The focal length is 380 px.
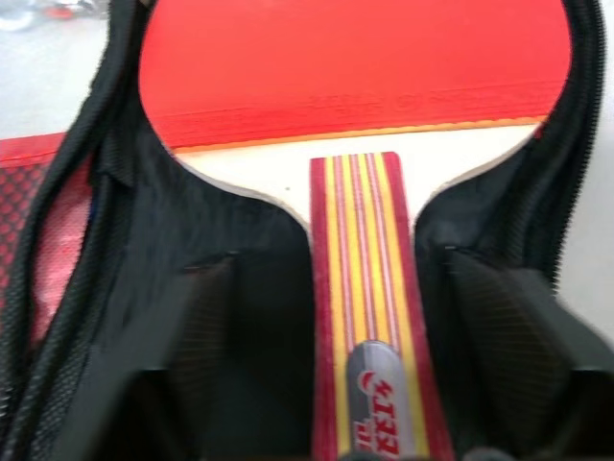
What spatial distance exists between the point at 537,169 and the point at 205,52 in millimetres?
117

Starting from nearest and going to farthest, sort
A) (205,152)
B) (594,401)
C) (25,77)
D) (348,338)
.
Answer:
(594,401) < (348,338) < (205,152) < (25,77)

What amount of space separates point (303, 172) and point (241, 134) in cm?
2.3

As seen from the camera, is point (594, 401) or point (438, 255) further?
point (438, 255)

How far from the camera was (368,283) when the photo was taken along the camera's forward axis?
8.9 cm

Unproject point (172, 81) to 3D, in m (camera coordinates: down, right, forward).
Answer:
(-0.050, -0.044, 0.127)

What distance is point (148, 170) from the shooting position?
125 millimetres

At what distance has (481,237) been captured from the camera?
0.345ft

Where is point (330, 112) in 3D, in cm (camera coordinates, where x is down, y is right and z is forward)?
(-3.6, 0.8, 11.5)

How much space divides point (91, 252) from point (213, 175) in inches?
1.66

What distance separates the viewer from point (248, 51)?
0.424ft

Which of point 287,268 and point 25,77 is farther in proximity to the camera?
point 25,77

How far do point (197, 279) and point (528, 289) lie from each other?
0.218ft

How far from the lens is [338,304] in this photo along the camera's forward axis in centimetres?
8.7

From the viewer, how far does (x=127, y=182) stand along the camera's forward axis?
121mm

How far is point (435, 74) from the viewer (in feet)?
0.385

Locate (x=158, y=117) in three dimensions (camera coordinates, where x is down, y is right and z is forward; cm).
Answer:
(-3.6, -4.6, 12.0)

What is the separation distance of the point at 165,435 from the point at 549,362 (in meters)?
0.066

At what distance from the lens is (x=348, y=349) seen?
3.22 inches

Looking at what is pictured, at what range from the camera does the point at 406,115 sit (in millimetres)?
113

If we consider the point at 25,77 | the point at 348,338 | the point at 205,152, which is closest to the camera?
the point at 348,338

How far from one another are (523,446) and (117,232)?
115 mm

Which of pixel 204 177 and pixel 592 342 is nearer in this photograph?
pixel 592 342
